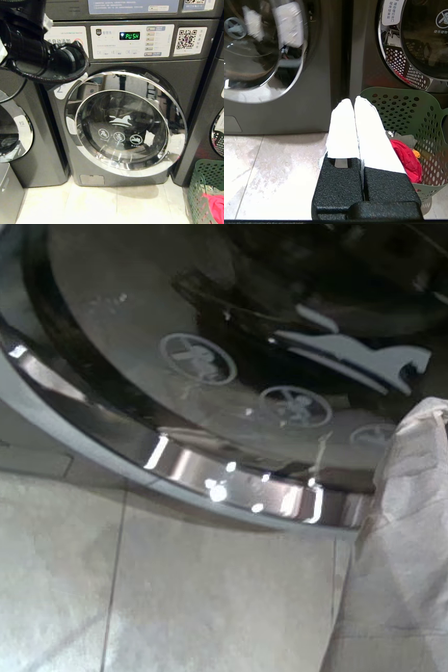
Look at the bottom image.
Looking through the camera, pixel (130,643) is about 100.2 cm away.
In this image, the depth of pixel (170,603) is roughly 103.8 cm.
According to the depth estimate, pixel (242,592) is 107.7 cm from the camera.
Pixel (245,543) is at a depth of 110.3 cm.
